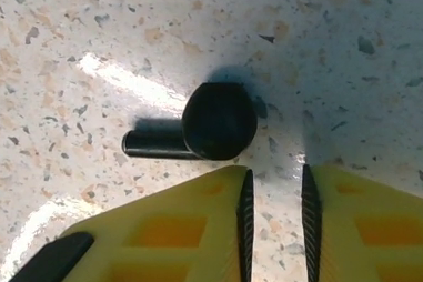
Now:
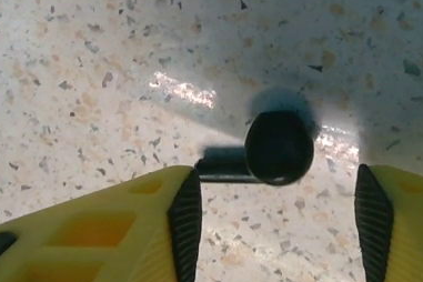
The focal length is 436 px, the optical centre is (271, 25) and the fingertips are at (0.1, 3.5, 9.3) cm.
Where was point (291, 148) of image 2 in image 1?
[233, 124]
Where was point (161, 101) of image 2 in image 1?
[92, 64]
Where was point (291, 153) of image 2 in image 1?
[232, 130]
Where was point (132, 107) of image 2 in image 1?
[58, 68]
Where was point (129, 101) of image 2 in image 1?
[55, 62]
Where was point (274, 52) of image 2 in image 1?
[225, 18]
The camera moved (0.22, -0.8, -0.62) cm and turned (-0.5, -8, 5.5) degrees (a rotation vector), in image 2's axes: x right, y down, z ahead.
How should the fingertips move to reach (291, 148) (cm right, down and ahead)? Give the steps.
Match in image 1: (233, 124)
Lens distortion: small
Without the rotation = (233, 124) rotated by (0.5, 8, -5.5) degrees = (303, 120)
Disparity in y = 120 − 148 = -28 px
Pixels from centre = 120 − 25 = 95 px
Depth = (focal length × move down − pixels from centre × move ahead) ÷ disparity = (436 × (-0.8) − 95 × (-0.62)) ÷ (-28) = (-348.8 − (-58.9)) ÷ (-28) = -289.9 ÷ (-28) = 10.4 cm
Right of the camera = (x − centre x) × depth ÷ focal length = (291 − 271) × 10.4 ÷ 436 = 0.5 cm
Down from the camera = (y − centre y) × depth ÷ focal length = (148 − 25) × 10.4 ÷ 436 = 2.9 cm
From the fingertips = (right, down, depth) − fingertips = (0.5, 2.9, 10.4) − (0.1, 3.5, 9.3) = (0.4, -0.6, 1.1) cm
Would the fingertips close on that exact spot? maybe
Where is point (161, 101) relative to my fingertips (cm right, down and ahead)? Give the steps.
Match in image 1: (92, 64)
Lens distortion: small
Without the rotation = (92, 64) rotated by (0.5, 8, -5.5) degrees = (164, 72)
Disparity in y = 72 − 101 = -29 px
Pixels from centre = 72 − 25 = 47 px
Depth = (focal length × move down − pixels from centre × move ahead) ÷ disparity = (436 × (-0.8) − 47 × (-0.62)) ÷ (-29) = (-348.8 − (-29.14)) ÷ (-29) = -319.66 ÷ (-29) = 11.0 cm
Right of the camera = (x − centre x) × depth ÷ focal length = (161 − 271) × 11.0 ÷ 436 = -2.8 cm
Down from the camera = (y − centre y) × depth ÷ focal length = (101 − 25) × 11.0 ÷ 436 = 1.9 cm
From the fingertips = (right, down, depth) − fingertips = (-2.8, 1.9, 11.0) − (0.1, 3.5, 9.3) = (-2.9, -1.6, 1.7) cm
Would the fingertips close on that exact spot? no
